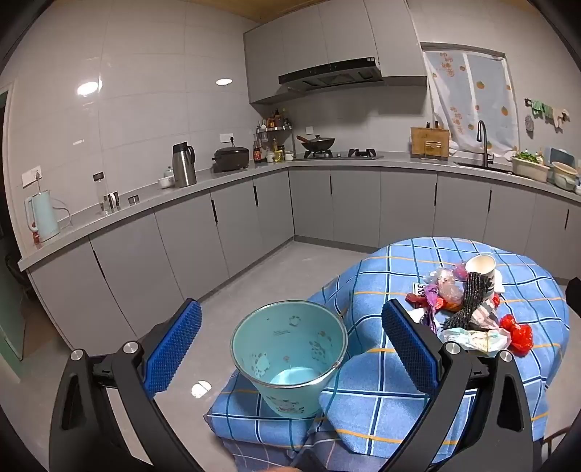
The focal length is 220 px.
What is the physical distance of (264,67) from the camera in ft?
6.050

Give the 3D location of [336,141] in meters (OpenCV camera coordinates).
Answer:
(0.473, -1.002, 2.137)

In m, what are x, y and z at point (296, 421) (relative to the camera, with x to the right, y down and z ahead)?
(0.013, 0.425, 0.393)

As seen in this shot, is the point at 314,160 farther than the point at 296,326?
Yes

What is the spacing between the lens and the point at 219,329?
1217 millimetres

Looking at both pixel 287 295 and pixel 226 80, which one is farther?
pixel 226 80

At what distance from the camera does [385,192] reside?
61.27 inches

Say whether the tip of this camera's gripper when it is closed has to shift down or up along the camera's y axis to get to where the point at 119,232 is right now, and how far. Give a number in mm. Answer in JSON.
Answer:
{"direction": "up", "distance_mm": 63}

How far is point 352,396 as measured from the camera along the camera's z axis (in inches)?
11.50

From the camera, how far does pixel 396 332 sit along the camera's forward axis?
95mm

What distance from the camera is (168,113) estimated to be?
1427 millimetres

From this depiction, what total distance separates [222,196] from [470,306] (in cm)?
141.7

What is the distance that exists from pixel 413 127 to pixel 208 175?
176.7 centimetres

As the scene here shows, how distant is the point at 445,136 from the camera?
1.440 meters

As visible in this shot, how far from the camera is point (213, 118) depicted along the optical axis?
181.4cm

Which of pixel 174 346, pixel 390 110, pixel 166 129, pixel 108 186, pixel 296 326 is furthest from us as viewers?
pixel 390 110

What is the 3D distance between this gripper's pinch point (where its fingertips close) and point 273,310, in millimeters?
385

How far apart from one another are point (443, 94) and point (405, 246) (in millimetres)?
1910

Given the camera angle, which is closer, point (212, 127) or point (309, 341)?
point (309, 341)

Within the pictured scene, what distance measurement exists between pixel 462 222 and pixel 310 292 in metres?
1.226

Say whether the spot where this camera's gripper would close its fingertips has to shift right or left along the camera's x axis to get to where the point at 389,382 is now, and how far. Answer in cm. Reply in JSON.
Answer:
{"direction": "right", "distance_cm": 15.8}

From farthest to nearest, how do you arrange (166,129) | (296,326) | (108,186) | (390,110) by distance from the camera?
(390,110)
(166,129)
(108,186)
(296,326)

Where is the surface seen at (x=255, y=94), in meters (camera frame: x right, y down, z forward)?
(-0.384, -1.554, 2.040)

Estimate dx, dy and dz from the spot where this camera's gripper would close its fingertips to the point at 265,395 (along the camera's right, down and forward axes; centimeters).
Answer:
(-4.6, 25.7, 20.9)

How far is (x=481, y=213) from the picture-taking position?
3.782 ft

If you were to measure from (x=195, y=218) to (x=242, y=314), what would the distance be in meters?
0.658

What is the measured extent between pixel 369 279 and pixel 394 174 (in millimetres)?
1240
